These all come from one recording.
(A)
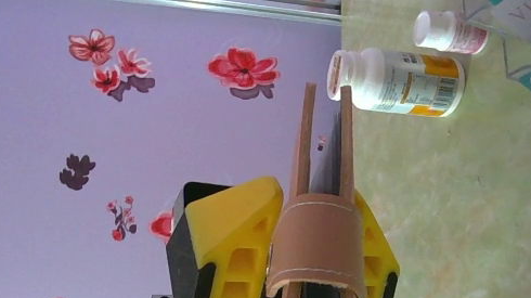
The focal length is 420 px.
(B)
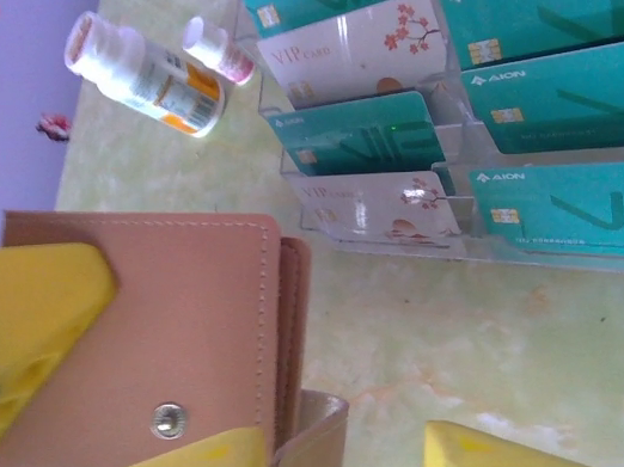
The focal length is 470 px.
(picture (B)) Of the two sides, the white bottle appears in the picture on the left.
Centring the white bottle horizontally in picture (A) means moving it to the left.
